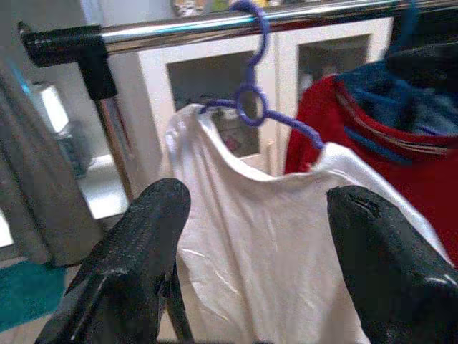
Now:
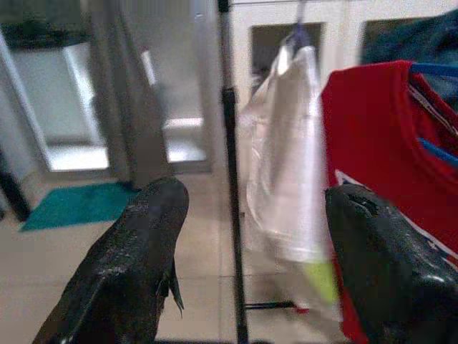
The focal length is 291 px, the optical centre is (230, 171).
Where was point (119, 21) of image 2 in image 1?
out of view
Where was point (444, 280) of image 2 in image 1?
on the gripper
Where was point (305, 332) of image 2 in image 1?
out of view
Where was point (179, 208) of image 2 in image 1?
on the gripper
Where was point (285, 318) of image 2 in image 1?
out of view
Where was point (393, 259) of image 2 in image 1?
on the gripper
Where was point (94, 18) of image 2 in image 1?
out of view
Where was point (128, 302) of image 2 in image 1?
on the gripper
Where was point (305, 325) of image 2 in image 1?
out of view
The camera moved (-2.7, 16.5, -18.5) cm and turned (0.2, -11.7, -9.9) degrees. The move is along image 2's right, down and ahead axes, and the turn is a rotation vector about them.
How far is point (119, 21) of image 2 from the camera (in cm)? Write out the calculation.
Match in image 1: out of view, so can't triangulate
Depth ~ 104.6 cm
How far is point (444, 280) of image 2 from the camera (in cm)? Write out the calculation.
Match in image 1: it moves with the camera, so can't triangulate
Depth ~ 5.7 cm
